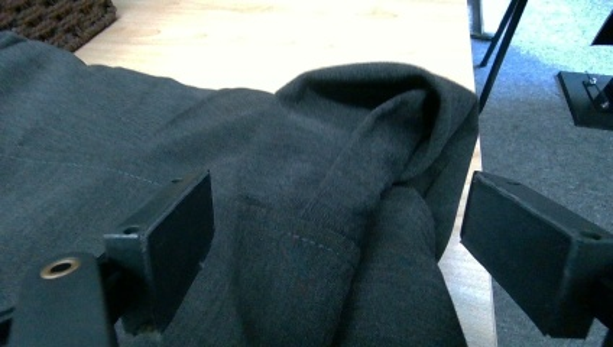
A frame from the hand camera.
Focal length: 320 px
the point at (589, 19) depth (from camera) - 1421 millimeters
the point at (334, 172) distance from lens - 98 millimeters
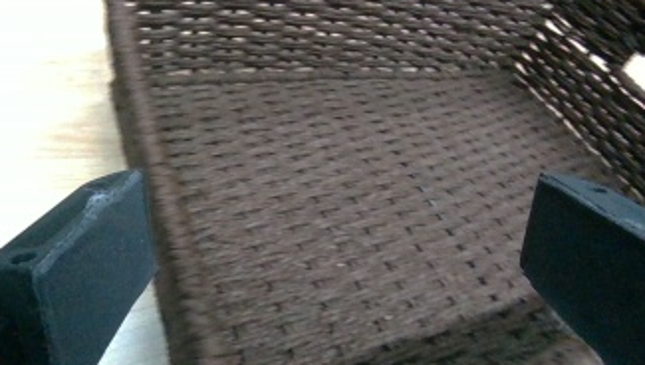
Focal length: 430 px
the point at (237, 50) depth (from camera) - 301 millimeters
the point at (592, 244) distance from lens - 80 millimeters
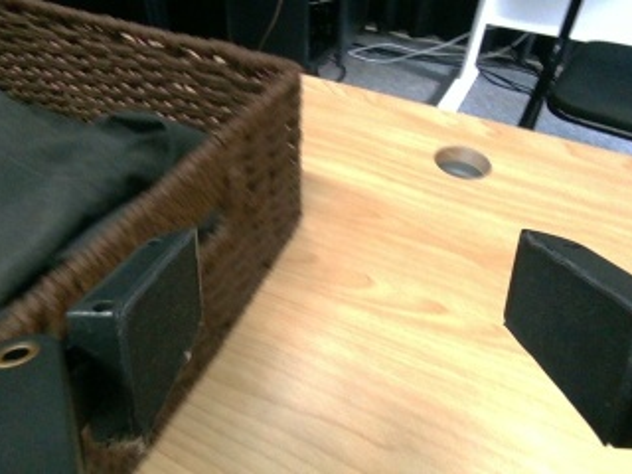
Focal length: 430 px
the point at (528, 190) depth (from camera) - 357 millimeters
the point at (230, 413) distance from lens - 222 millimeters
